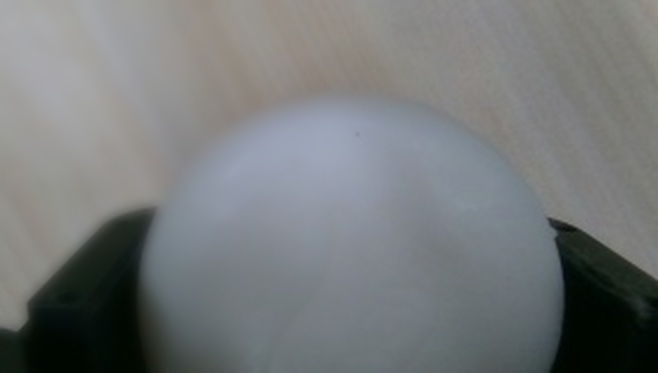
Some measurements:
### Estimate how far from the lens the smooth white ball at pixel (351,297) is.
68 millimeters.

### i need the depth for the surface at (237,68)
120 millimeters.

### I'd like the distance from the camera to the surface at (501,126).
126 millimeters.

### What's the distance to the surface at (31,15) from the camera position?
116 millimeters.

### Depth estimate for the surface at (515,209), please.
76 millimeters.

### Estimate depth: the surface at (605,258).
81 millimeters.

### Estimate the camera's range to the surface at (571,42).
125 millimeters.

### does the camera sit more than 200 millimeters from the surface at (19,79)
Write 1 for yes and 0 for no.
0

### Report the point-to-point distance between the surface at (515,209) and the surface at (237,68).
74 millimeters.

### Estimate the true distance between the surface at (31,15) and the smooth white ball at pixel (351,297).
105 millimeters.

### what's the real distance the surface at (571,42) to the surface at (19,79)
133 millimeters.

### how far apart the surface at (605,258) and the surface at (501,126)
52 millimeters.

